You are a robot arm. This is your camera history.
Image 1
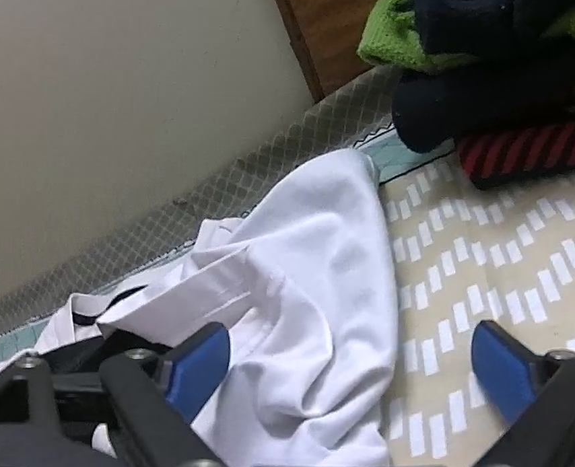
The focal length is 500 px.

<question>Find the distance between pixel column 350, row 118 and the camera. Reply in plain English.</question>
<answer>From where the picture was taken, pixel column 350, row 118 is about 0.330 meters away.</answer>
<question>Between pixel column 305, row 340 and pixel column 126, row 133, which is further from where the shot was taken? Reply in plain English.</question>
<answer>From the camera's viewpoint, the farther of pixel column 126, row 133 and pixel column 305, row 340 is pixel column 126, row 133.</answer>
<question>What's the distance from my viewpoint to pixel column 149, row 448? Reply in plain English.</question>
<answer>The distance from the camera to pixel column 149, row 448 is 0.069 meters.</answer>
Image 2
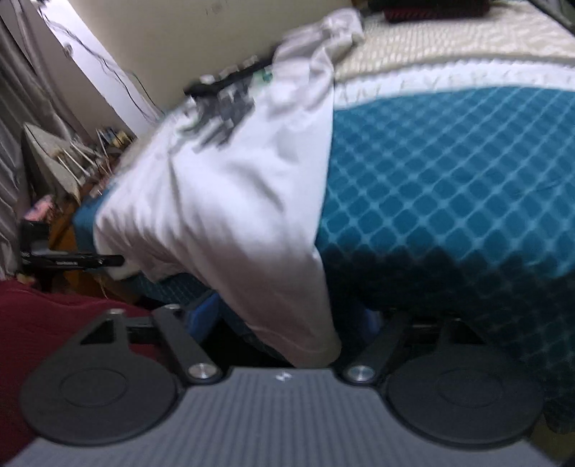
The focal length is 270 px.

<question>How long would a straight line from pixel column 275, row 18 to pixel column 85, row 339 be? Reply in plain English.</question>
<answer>The distance from pixel column 275, row 18 to pixel column 85, row 339 is 0.648 meters.</answer>
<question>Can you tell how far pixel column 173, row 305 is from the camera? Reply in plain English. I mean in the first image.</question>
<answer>The photo places pixel column 173, row 305 at a depth of 0.212 meters.</answer>
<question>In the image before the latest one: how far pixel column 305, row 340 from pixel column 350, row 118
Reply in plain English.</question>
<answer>Measured point to point, pixel column 305, row 340 and pixel column 350, row 118 are 0.208 meters apart.</answer>
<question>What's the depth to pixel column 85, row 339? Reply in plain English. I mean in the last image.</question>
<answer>The estimated depth of pixel column 85, row 339 from the camera is 0.066 meters.</answer>
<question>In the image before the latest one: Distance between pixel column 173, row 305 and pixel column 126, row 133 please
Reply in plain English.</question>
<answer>Pixel column 126, row 133 lies at a distance from pixel column 173, row 305 of about 0.216 meters.</answer>
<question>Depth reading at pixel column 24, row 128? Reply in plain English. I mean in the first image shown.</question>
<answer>Pixel column 24, row 128 appears at a camera distance of 0.391 meters.</answer>
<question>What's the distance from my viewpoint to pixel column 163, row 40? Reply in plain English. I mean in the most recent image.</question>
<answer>Seen from the camera, pixel column 163, row 40 lies at a depth of 0.540 meters.</answer>
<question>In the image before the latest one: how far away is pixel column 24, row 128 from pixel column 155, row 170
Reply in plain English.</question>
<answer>Between pixel column 155, row 170 and pixel column 24, row 128, the distance is 0.135 meters.</answer>
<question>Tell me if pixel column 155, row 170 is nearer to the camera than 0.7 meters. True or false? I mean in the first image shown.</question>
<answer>True</answer>
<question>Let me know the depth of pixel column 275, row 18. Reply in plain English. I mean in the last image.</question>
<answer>The distance from the camera to pixel column 275, row 18 is 0.429 meters.</answer>
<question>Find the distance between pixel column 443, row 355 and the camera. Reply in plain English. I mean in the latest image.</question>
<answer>Pixel column 443, row 355 has a depth from the camera of 0.063 meters.</answer>
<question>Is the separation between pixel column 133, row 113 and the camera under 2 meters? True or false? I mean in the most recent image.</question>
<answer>True</answer>
